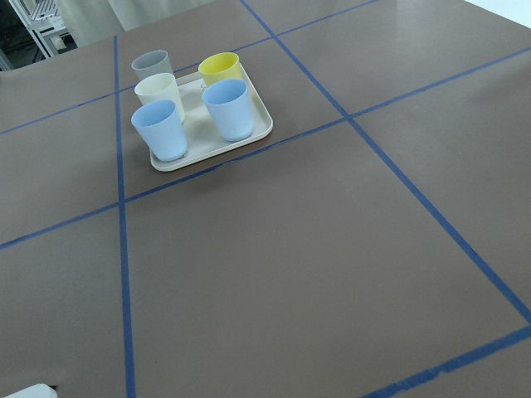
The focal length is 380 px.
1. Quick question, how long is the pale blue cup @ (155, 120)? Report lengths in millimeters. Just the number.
102
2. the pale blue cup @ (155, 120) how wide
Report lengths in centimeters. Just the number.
6.4
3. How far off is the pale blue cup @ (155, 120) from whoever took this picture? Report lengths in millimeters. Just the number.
654
